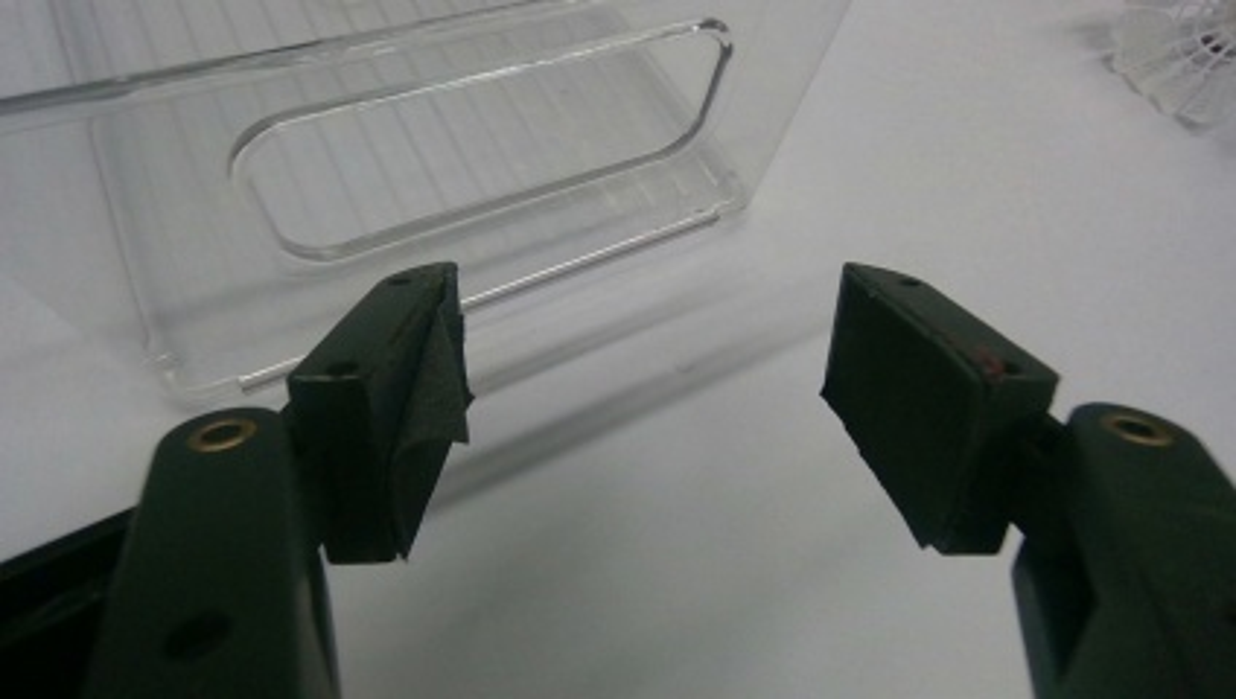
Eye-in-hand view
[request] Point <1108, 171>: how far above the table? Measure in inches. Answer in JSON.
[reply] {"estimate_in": 0.0}
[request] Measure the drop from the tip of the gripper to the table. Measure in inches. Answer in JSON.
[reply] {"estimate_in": 1.9}
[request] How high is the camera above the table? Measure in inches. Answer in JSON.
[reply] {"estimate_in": 5.6}
